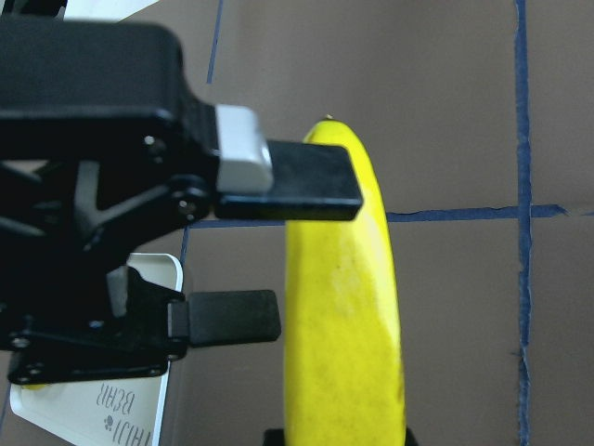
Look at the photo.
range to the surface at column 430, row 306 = 36.9 centimetres.
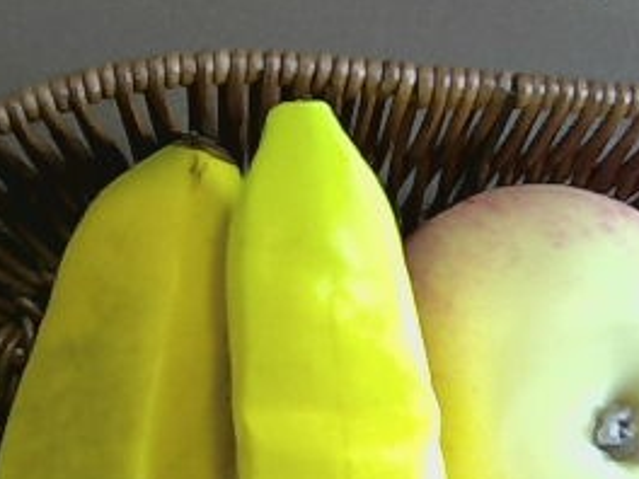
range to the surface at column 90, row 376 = 19.3 centimetres.
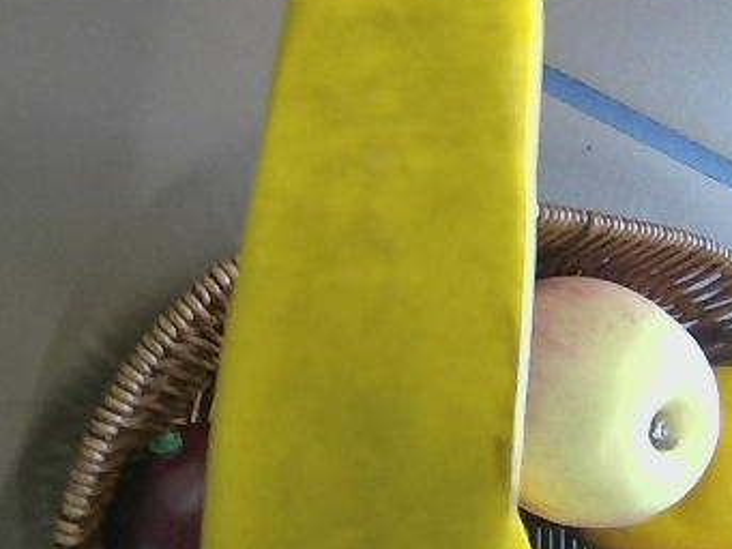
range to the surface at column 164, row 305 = 32.6 centimetres.
